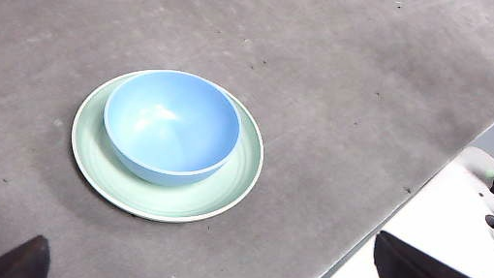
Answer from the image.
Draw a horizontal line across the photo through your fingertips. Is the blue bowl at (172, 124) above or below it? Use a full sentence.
The blue bowl at (172, 124) appears above the fingertips in the photo.

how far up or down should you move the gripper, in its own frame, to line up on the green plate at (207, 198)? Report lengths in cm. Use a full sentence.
The up/down offset of the green plate at (207, 198) from the tool axis, in the gripper's frame, is 14.2 centimetres down.

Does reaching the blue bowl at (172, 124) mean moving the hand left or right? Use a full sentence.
The side of the gripper that the blue bowl is on is the left.

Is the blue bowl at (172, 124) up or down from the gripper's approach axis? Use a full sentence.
In the tool frame, the vertical direction toward the blue bowl at (172, 124) is down.

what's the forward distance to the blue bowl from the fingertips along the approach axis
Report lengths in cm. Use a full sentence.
In the gripper's forward direction, the gap from the tips to the blue bowl measures 36.2 centimetres.

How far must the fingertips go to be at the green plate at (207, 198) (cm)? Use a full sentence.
The separation between the fingertips and the green plate measures 32.8 centimetres.

